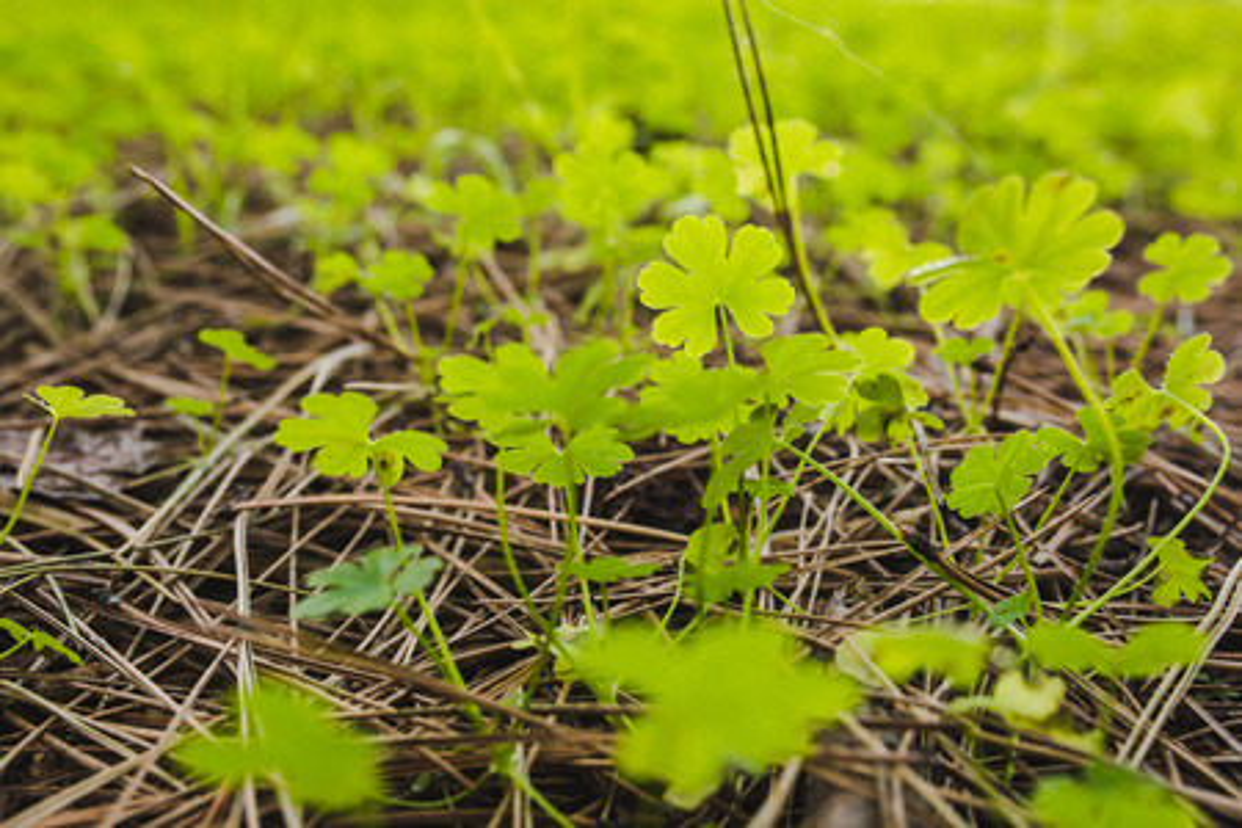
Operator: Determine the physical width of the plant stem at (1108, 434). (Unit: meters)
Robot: ~0.002 m
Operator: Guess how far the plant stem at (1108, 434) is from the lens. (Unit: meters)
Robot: ~0.216 m
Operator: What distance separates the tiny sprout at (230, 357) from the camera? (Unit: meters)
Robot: ~0.315 m
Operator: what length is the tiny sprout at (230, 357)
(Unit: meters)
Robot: ~0.035 m
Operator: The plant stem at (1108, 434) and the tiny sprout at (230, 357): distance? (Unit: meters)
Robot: ~0.230 m
